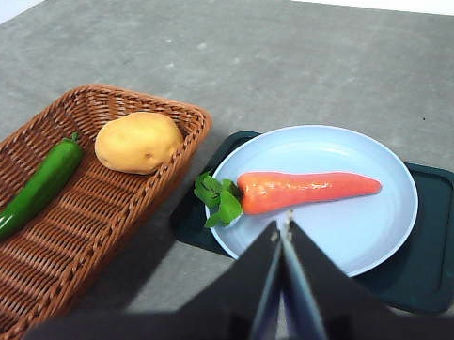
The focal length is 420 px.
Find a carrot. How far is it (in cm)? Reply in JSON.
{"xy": [307, 190], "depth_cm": 39.9}
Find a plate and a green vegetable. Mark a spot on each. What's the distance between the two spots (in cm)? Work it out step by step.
Plate: at (350, 237), depth ~ 38.5 cm
Green vegetable: at (30, 193), depth ~ 40.5 cm
Gap in the image plane ~ 30.3 cm
Depth gap = 40.5 - 38.5 = 2.0 cm
Total distance = sqrt(gap in the image plane**2 + depth gap**2) = sqrt(30.3**2 + 2.0**2) = 30.4 cm
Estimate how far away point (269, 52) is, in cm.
65.7
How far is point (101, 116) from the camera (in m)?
0.505
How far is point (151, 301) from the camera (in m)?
0.362
